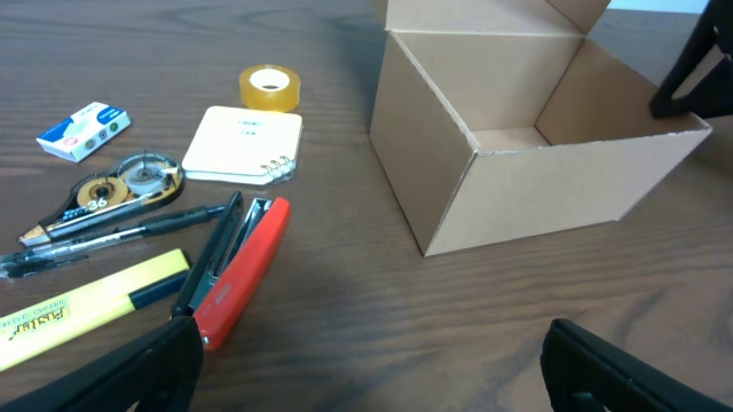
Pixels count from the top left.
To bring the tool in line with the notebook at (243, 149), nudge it left.
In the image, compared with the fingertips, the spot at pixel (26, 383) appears lower.
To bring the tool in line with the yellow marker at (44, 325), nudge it left.
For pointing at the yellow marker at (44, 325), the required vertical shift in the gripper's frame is down.
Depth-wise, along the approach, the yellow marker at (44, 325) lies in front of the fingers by 6.9cm.
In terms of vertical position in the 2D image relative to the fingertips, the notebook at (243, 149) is further up.
